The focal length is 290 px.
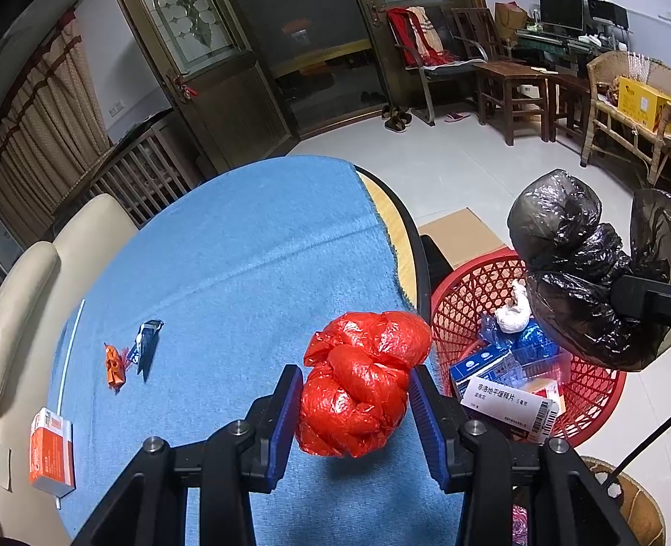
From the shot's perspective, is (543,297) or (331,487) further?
(331,487)

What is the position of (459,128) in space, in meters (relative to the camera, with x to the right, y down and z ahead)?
(0.880, -1.076, 1.813)

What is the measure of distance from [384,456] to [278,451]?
145mm

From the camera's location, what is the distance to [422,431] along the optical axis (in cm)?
8.8

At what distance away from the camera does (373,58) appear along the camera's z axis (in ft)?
7.202

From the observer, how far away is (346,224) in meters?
0.374

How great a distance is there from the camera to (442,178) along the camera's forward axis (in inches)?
57.06

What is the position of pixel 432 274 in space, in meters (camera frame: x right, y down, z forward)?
(0.168, 0.001, 0.491)

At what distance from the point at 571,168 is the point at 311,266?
5.659ft

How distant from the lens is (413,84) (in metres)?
2.144

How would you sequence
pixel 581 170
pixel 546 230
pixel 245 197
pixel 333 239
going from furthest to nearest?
pixel 581 170, pixel 245 197, pixel 333 239, pixel 546 230

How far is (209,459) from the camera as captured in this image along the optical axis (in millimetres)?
61

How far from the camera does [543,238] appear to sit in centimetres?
11.4

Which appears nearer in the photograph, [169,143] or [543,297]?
[543,297]

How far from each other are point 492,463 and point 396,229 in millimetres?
303

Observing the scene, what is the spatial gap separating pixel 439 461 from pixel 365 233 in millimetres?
299

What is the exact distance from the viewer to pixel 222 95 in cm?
168.4

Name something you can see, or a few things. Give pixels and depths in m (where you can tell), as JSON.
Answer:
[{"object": "orange-white box", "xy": [51, 450]}, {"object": "basket", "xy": [476, 280], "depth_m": 0.337}, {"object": "orange wrapper", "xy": [114, 363], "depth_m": 0.325}, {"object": "knotted red plastic bag", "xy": [360, 380], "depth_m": 0.109}, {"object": "blue wrapper", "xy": [147, 340], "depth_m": 0.331}, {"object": "cream chair", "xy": [15, 295]}]
